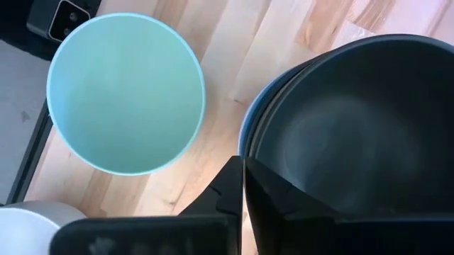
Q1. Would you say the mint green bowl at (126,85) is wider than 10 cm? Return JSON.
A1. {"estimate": true}

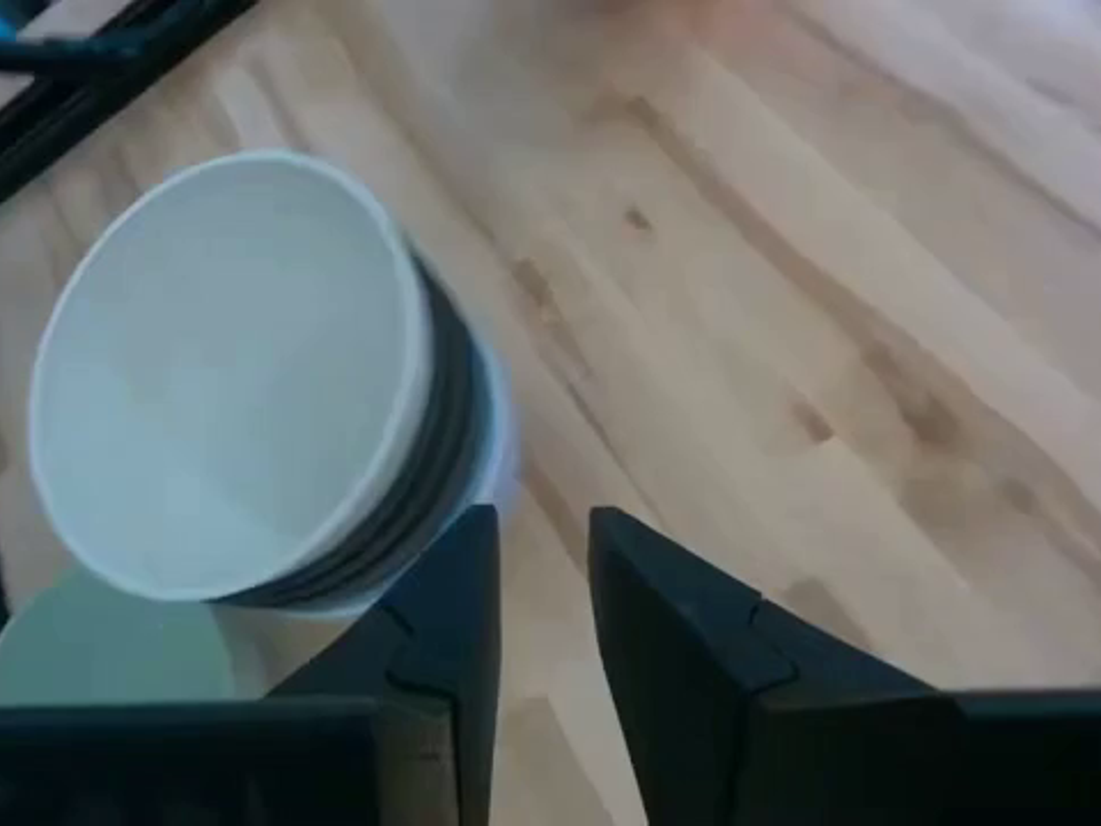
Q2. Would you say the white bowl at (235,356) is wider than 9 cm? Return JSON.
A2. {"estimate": true}

